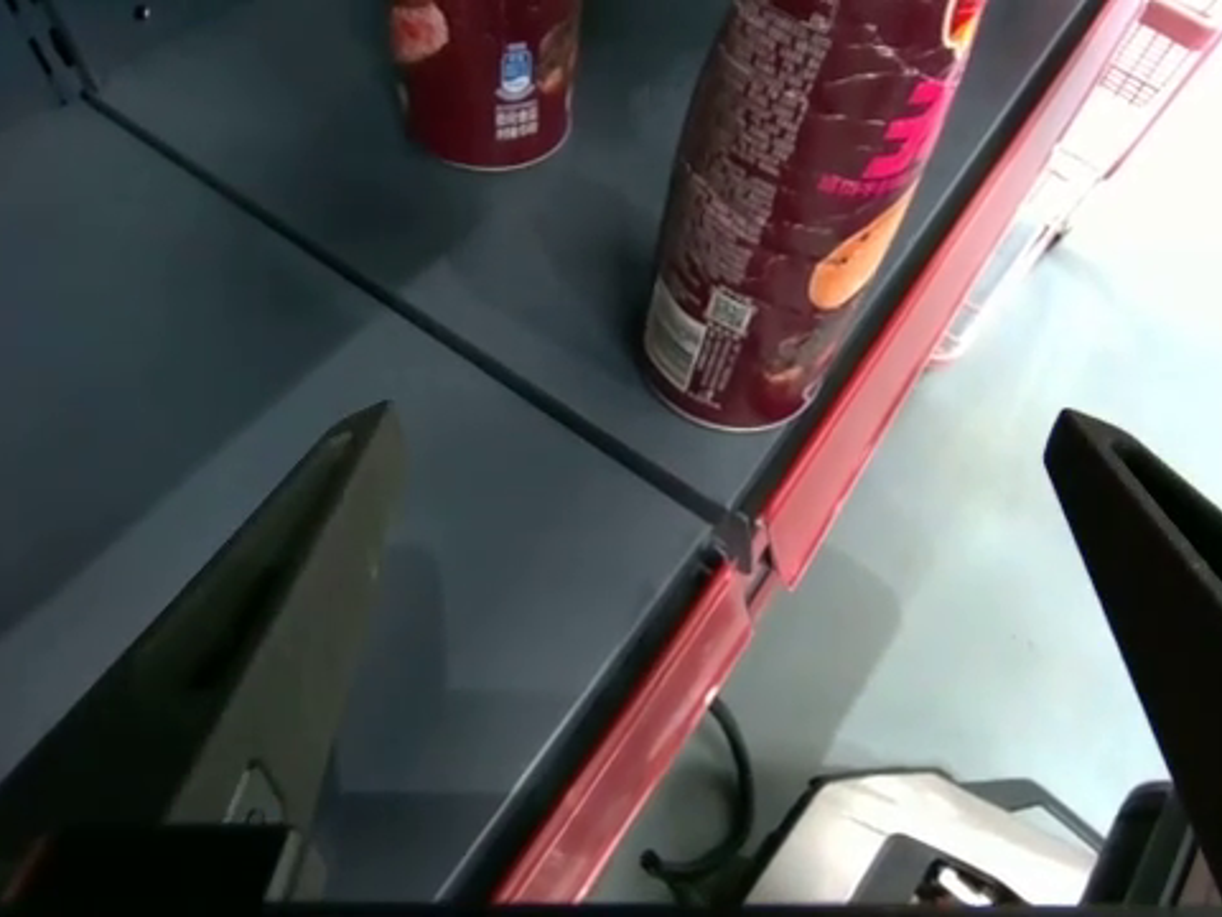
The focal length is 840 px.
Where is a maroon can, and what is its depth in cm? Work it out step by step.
Pixel: (484, 54)
Endpoints: (400, 85), (571, 85)
Apparent size = 571 - 400 = 171 px
Physical size ~ 6.1 cm
Distance from the camera = focal length * physical size / apparent size = 840 * 6.1 / 171 = 30.0 cm
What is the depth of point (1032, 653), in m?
1.279
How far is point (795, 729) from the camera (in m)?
1.154
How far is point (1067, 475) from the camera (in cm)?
12.2
